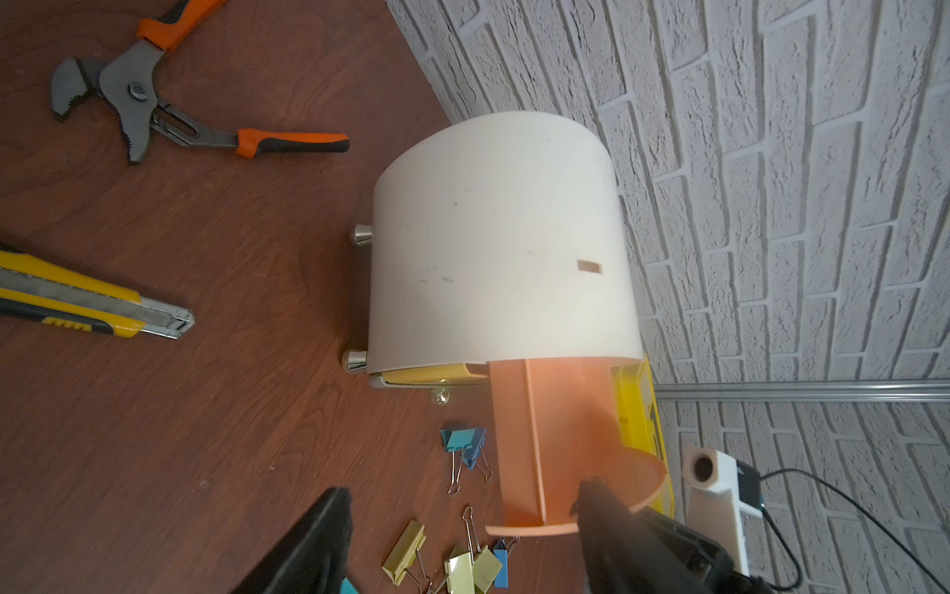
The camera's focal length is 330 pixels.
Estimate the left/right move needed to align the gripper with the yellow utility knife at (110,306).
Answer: left 214 millimetres
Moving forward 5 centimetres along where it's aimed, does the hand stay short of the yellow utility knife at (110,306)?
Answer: yes
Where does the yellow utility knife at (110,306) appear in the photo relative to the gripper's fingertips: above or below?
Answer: above
